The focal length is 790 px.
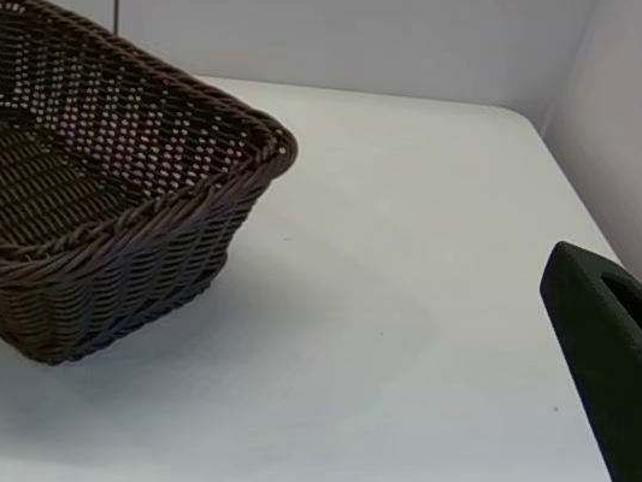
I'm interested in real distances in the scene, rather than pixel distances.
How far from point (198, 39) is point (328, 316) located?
0.347m

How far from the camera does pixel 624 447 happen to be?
0.364 feet

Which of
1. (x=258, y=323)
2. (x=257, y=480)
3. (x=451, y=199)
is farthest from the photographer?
(x=451, y=199)

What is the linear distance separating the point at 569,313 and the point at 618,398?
0.017 m

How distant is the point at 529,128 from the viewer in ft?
2.696

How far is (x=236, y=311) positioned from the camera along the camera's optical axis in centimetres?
47.8

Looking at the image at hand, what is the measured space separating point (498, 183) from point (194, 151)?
0.305 metres

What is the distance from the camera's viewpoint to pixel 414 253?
0.580 m

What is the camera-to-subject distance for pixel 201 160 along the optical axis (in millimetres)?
493

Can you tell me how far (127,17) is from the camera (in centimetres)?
70.5

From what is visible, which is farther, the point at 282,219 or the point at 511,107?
the point at 511,107

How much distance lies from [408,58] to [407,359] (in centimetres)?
37.6

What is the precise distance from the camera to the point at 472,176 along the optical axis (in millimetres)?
704

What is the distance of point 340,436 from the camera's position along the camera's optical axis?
1.360 feet

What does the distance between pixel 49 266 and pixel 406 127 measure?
47.9 centimetres

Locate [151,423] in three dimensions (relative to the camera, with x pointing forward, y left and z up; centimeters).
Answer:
(38.8, 8.5, -9.3)

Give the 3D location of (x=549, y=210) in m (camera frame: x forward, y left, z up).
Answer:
(0.681, -0.176, 0.023)

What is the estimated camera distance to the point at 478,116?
2.676 feet

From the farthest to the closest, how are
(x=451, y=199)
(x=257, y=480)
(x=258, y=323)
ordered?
1. (x=451, y=199)
2. (x=258, y=323)
3. (x=257, y=480)

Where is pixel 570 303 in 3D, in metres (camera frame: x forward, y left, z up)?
(0.126, -0.036, -0.009)

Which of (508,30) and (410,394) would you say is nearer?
(410,394)

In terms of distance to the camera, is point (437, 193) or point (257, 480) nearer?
point (257, 480)

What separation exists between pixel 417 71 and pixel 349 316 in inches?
13.87
